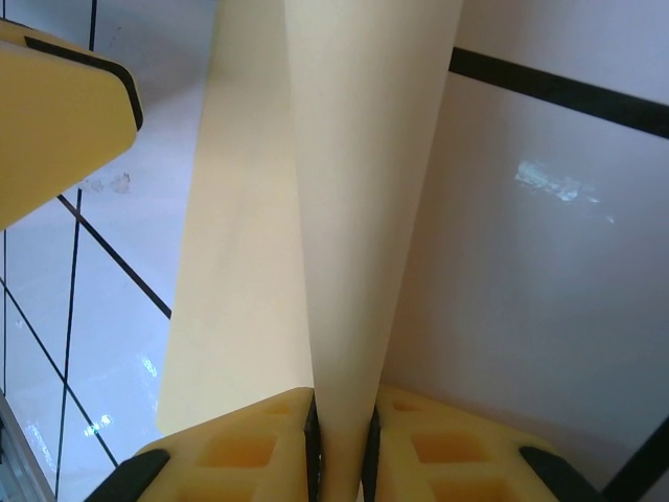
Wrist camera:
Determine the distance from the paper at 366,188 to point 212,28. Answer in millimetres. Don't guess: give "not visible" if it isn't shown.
Straight line: 85 mm.
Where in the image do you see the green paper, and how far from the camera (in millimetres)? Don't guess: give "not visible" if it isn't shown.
not visible
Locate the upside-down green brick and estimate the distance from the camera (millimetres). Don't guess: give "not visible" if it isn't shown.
not visible
